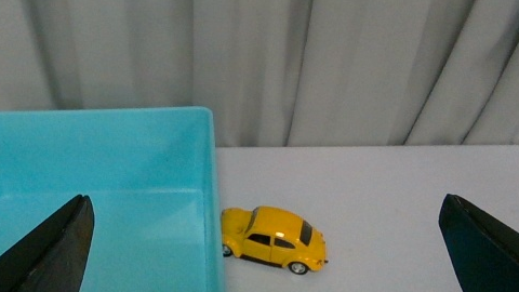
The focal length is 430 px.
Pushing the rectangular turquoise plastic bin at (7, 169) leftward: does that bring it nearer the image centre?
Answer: No
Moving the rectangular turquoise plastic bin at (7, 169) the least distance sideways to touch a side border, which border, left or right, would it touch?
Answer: Left
